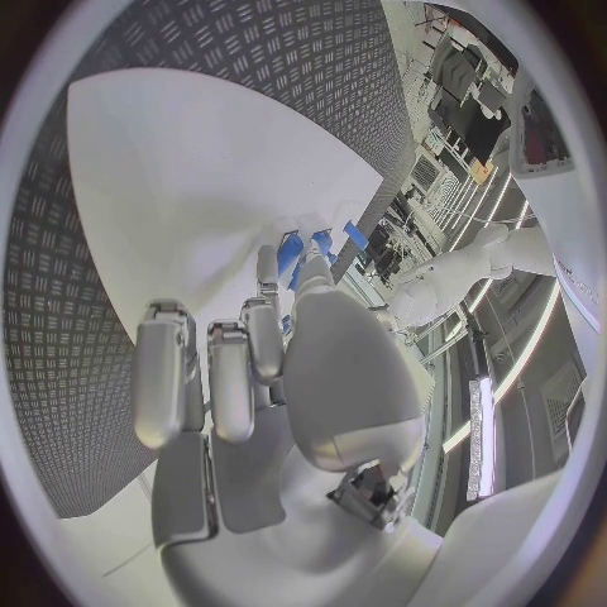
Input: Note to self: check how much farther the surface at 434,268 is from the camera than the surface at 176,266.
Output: approximately 251 mm
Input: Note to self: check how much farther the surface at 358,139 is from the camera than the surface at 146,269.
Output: approximately 69 mm
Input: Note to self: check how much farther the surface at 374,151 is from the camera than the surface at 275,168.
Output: approximately 83 mm
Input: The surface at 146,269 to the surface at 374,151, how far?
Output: approximately 253 mm
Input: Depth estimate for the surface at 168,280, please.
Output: approximately 78 mm
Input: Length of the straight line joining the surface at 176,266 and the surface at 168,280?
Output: approximately 8 mm
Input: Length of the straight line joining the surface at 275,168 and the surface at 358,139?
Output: approximately 107 mm
